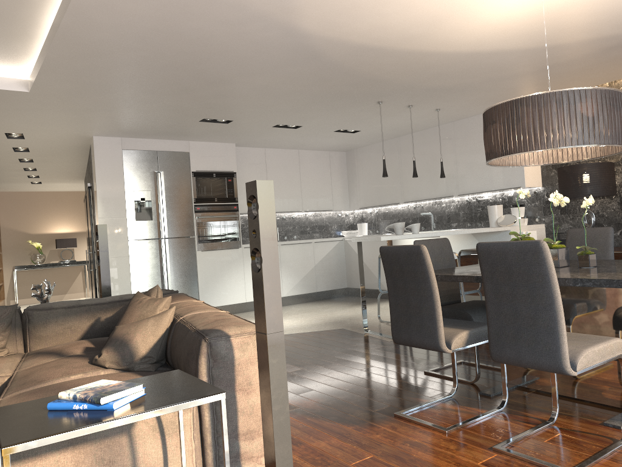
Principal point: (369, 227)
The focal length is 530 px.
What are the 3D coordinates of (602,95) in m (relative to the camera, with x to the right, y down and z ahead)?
(1.22, -0.69, 2.81)

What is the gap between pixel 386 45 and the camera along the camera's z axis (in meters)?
4.19

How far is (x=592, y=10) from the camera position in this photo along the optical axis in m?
3.77

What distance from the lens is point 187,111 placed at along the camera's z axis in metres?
5.83

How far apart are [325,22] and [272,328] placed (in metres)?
2.43

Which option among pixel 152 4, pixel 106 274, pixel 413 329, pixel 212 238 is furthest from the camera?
pixel 212 238

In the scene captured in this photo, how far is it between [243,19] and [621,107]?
239 cm

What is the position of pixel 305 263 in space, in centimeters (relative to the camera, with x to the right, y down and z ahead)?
(-103, 56, 852)

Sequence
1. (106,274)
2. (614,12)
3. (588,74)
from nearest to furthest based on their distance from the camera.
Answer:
(614,12)
(106,274)
(588,74)

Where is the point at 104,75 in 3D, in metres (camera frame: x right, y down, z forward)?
(-2.21, -1.27, 4.45)

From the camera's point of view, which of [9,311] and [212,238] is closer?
[9,311]

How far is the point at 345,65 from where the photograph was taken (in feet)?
15.2

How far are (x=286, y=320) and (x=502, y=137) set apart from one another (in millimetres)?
4597

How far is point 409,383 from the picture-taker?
3645 millimetres

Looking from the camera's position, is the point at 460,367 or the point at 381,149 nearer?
the point at 460,367

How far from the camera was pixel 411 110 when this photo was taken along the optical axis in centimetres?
653

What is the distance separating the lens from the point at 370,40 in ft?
13.3

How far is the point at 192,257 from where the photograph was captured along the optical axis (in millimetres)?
7422

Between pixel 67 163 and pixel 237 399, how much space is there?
790 cm

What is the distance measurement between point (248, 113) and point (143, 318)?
3479 millimetres

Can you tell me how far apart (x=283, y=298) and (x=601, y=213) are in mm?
4721

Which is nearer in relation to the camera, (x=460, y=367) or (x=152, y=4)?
(x=152, y=4)

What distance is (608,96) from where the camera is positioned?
111 inches
